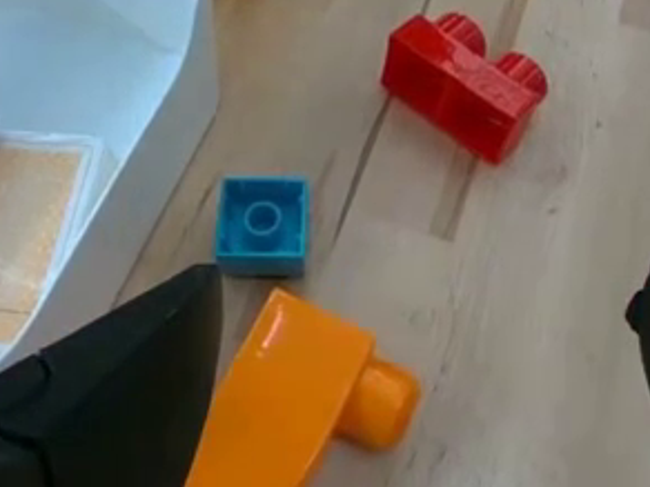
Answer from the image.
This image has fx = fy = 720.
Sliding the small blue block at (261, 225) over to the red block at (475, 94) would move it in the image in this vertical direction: up.
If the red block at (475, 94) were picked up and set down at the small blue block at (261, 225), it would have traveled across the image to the left.
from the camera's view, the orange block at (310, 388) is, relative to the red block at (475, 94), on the left.
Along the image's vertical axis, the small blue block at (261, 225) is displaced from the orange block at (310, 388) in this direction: up.
